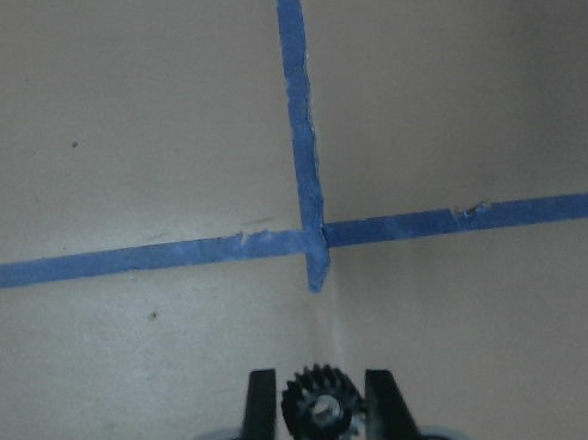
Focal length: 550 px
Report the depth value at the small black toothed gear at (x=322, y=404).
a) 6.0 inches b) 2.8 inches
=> a
